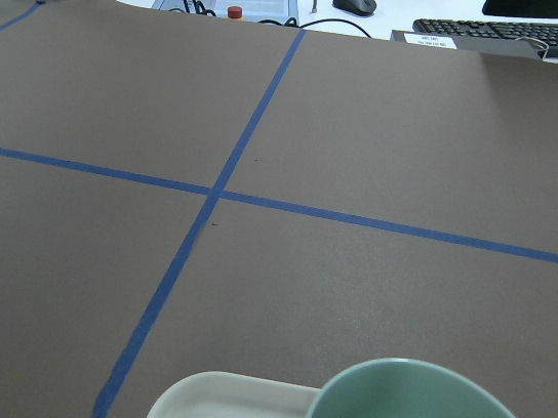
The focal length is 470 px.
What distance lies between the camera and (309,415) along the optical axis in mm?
171

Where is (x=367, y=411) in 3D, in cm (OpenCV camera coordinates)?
(3.7, 8.4, 19.9)

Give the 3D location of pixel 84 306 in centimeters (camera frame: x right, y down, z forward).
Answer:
(-12.6, 6.3, 30.2)

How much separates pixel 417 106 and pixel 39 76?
0.454m

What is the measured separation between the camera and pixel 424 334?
30.8 cm

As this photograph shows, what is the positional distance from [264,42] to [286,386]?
552mm

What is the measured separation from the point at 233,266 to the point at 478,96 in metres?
0.423

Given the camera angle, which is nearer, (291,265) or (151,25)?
(291,265)

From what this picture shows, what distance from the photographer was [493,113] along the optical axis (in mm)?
565

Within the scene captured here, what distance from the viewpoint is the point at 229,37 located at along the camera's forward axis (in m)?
0.700

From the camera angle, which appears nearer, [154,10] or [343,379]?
[343,379]

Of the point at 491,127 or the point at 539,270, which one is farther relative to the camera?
the point at 491,127

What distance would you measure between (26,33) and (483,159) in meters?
0.627

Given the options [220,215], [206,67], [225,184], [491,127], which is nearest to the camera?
[220,215]

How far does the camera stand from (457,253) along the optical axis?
0.370 meters

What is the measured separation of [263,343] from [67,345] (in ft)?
0.386

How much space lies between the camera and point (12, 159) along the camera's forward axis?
1.382ft

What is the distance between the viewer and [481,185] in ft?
1.459

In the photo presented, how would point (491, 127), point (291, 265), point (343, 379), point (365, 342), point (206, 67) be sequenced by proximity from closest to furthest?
point (343, 379)
point (365, 342)
point (291, 265)
point (491, 127)
point (206, 67)

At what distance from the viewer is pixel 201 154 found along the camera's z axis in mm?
451

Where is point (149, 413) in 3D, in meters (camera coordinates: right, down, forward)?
(-0.066, 0.105, 0.241)

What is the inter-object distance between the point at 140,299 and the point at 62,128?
0.808 ft

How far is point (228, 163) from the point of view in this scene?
1.450ft
